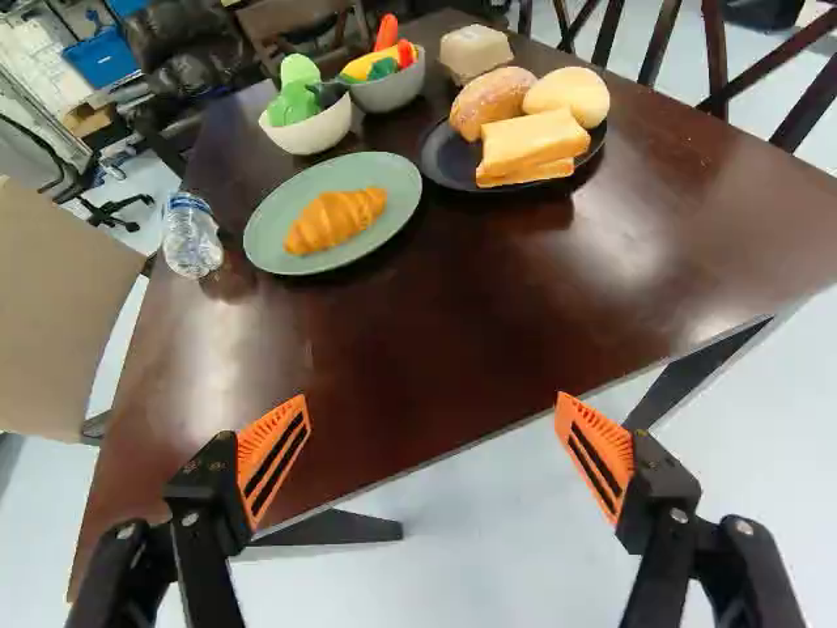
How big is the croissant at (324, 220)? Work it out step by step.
Physical size ≈ 13.7 cm
Opposite edges: (286, 238), (386, 193)
Size in pixels = √((386 - 286)² + (238 - 193)²) = 110 px
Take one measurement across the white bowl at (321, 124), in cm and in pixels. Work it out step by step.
Physical size ≈ 14.4 cm
Opposite edges: (268, 136), (351, 118)
Size in pixels = √((351 - 268)² + (136 - 118)²) = 85 px
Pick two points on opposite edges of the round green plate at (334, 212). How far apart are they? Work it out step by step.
Physical size ≈ 25.2 cm
Opposite edges: (247, 256), (417, 171)
Size in pixels = √((417 - 247)² + (256 - 171)²) = 190 px
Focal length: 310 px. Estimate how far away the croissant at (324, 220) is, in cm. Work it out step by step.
Depth = focal length · physical size / size in pixels = 310 · 13.7 / 110 = 38.6 cm
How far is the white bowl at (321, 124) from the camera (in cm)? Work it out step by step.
Depth = focal length · physical size / size in pixels = 310 · 14.4 / 85 = 52.5 cm
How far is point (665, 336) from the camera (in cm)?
24.7
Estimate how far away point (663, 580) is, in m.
0.084
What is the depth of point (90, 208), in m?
2.274
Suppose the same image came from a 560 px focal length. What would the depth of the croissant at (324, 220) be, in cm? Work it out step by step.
Depth = focal length · physical size / size in pixels = 560 · 13.7 / 110 = 69.7 cm
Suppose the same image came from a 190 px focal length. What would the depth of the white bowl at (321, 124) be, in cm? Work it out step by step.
Depth = focal length · physical size / size in pixels = 190 · 14.4 / 85 = 32.2 cm
